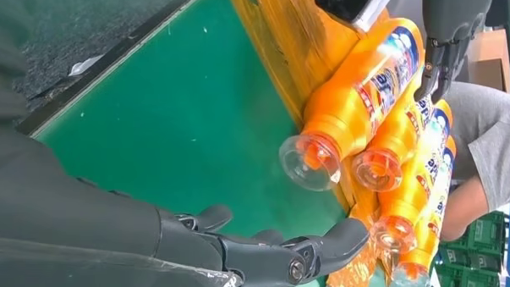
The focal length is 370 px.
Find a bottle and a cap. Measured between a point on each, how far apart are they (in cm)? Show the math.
Bottle: pixel (351, 102), depth ≈ 37.6 cm
Cap: pixel (309, 155), depth ≈ 36.3 cm
Gap across the image ≈ 7.0 cm
Depth gap = 37.6 − 36.3 = 1.3 cm
Distance = √(gap across the image² + depth gap²) = √(7.0² + 1.3²) = 7.1 cm
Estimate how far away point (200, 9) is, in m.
0.30
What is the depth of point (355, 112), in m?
0.38
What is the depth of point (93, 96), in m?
0.23
